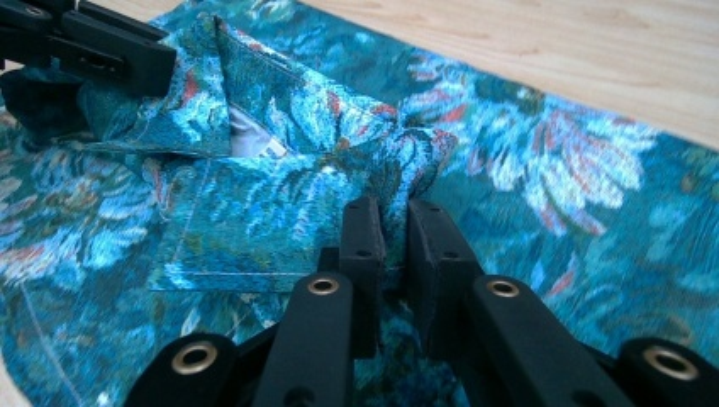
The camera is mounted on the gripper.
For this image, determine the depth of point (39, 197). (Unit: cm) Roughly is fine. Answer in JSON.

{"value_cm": 16}

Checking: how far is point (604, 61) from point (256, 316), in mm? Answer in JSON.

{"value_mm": 233}

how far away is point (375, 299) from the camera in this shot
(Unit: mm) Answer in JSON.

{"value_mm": 76}

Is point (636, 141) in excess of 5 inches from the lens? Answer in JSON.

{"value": true}

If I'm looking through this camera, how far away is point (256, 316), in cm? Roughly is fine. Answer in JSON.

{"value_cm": 10}

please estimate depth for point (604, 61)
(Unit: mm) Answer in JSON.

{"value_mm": 211}

